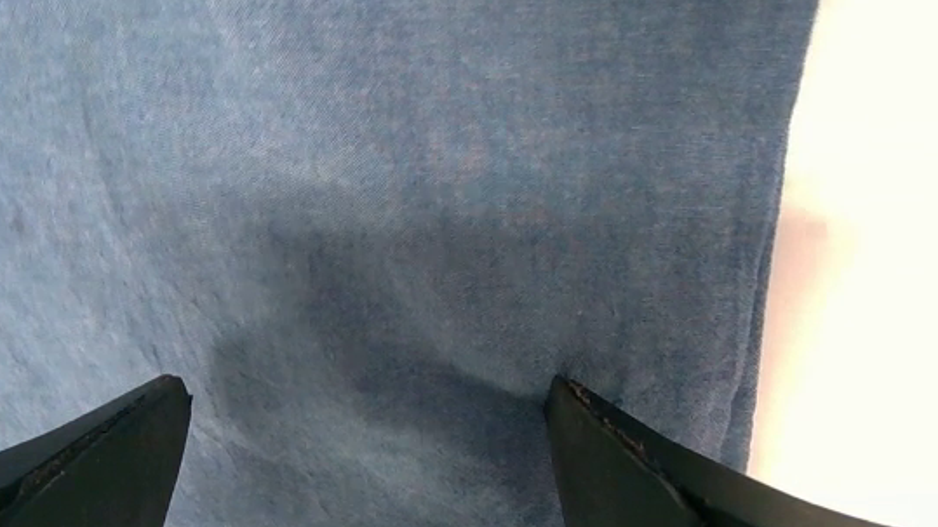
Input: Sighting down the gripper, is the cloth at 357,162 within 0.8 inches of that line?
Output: No
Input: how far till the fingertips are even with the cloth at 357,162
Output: 25 millimetres or so.
